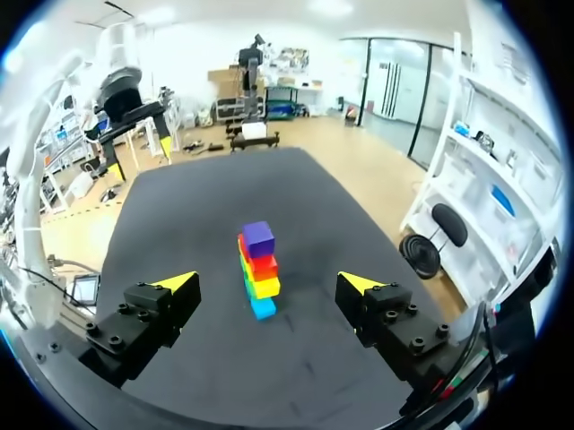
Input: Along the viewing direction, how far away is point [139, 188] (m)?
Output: 0.515 m.
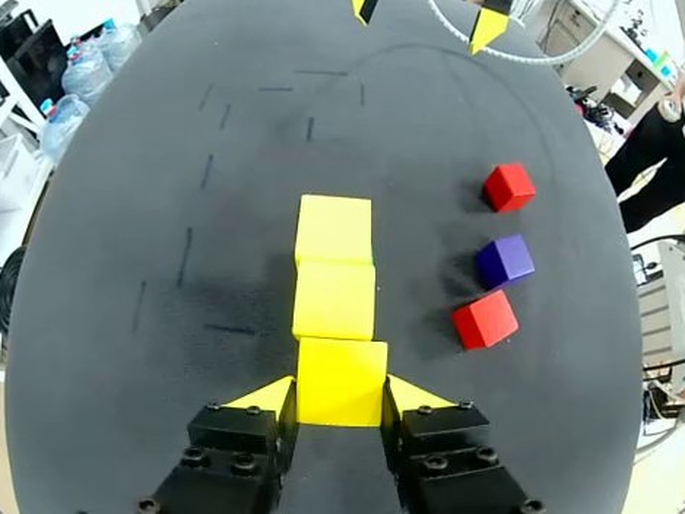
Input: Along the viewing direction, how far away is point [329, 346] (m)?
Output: 0.104 m.
